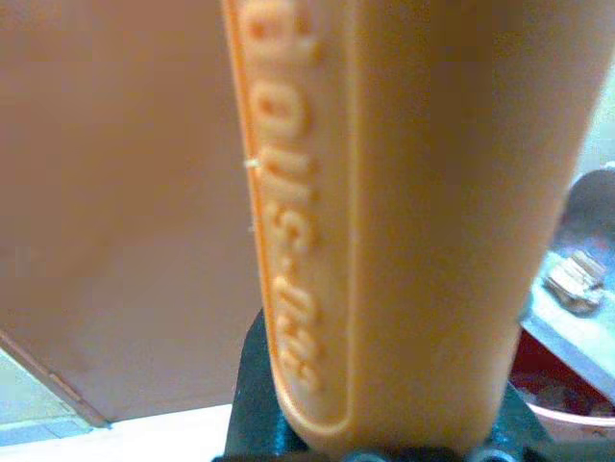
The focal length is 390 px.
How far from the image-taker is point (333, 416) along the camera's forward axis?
0.069 m

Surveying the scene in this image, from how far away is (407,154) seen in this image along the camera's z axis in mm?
51

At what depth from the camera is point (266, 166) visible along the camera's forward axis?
6.1 cm

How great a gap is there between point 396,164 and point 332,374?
1.48 inches

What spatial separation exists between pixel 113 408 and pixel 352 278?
1080 millimetres

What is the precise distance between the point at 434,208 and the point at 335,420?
0.042 metres

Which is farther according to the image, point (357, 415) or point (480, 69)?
point (357, 415)

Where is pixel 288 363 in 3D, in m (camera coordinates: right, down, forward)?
(-0.004, 0.024, 0.072)

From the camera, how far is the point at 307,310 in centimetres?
6.5

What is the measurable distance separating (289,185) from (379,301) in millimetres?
22

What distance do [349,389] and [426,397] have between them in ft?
0.042

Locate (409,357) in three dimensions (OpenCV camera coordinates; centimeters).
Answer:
(1.6, 2.0, 6.2)

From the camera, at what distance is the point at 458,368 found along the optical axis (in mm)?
64

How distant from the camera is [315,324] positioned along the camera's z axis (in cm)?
6.5

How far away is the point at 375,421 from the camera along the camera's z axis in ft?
0.222

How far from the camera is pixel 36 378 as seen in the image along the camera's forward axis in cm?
84.3

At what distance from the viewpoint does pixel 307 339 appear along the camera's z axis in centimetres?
6.7

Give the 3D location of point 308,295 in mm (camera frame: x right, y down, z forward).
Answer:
(0, 11, 64)
